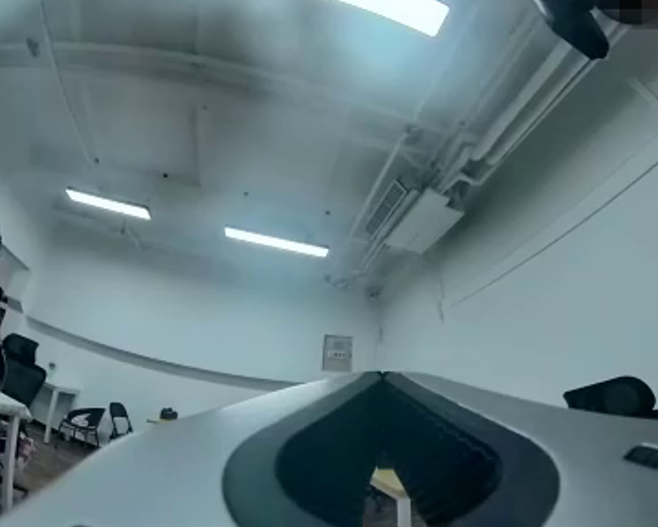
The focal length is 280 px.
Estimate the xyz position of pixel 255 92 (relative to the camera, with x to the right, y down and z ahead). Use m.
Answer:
(-0.729, -1.537, 2.271)

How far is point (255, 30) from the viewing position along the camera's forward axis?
6.039 ft

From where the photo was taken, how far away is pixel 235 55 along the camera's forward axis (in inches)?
80.95

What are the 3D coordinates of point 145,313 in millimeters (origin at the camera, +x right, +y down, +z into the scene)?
(-2836, 801, 4046)

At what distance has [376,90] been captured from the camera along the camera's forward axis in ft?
7.212

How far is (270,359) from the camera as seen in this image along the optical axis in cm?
428.2

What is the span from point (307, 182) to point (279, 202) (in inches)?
21.43

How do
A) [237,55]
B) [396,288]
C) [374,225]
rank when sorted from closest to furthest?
1. [237,55]
2. [374,225]
3. [396,288]

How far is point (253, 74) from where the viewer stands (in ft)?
6.809

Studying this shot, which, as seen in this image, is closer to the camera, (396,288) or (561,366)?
(561,366)

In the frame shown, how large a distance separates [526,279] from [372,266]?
2.803 metres

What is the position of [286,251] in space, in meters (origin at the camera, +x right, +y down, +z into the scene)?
(-0.679, -0.186, 4.485)

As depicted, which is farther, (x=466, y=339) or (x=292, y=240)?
(x=292, y=240)

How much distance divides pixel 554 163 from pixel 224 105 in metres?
3.038

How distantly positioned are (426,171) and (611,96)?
1.736 m

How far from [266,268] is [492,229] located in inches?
142.57

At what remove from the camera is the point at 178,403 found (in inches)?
148.18

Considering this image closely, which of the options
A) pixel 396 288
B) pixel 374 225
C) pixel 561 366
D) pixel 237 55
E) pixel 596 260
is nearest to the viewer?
pixel 596 260

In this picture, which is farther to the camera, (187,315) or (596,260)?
(187,315)

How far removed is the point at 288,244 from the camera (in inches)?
131.21

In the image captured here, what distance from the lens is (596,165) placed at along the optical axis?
1243 millimetres

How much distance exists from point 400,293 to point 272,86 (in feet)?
10.846

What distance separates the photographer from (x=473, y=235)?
8.514ft
